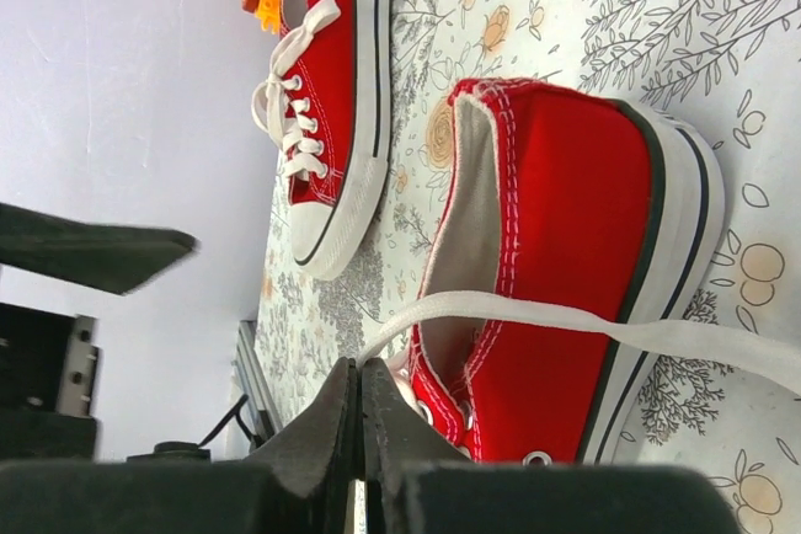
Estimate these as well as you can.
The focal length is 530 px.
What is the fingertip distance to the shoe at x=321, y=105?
~0.246 meters
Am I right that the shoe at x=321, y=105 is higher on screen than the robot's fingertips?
yes
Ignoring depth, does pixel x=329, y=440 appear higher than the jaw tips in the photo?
no
